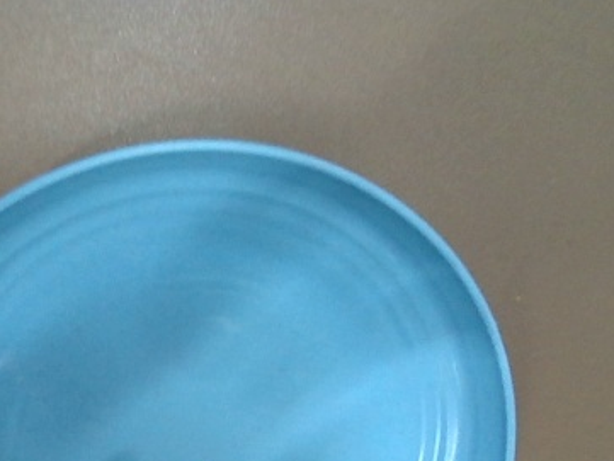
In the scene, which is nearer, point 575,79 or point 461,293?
point 461,293

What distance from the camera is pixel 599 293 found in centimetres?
24.0

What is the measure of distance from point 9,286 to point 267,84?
94 millimetres

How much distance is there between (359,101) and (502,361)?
89 mm

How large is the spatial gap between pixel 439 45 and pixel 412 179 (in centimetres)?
4.1

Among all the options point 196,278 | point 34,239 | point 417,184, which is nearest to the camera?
point 34,239

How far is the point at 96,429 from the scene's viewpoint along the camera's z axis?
0.189 meters

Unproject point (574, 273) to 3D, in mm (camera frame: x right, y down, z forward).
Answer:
(92, 15, 235)

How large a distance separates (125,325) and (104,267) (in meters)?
0.018

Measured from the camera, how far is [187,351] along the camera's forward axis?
0.196 metres

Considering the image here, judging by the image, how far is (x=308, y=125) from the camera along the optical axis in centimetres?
20.3

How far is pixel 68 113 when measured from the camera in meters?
0.183

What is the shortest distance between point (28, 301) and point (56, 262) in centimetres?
1.4

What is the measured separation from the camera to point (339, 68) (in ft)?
0.668

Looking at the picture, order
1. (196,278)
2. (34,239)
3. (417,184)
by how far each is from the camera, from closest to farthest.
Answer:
(34,239)
(196,278)
(417,184)

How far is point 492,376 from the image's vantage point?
205 millimetres

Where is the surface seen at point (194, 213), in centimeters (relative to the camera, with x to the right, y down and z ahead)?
(-3.2, -0.5, 18.8)

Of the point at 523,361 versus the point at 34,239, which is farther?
the point at 523,361

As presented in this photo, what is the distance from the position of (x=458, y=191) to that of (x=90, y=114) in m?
0.116

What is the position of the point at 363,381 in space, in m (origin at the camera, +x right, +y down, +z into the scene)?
(0.018, 0.049, 0.211)

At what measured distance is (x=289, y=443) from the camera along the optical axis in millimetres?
207

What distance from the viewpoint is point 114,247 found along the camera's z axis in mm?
184

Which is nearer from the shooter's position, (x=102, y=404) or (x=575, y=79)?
(x=102, y=404)
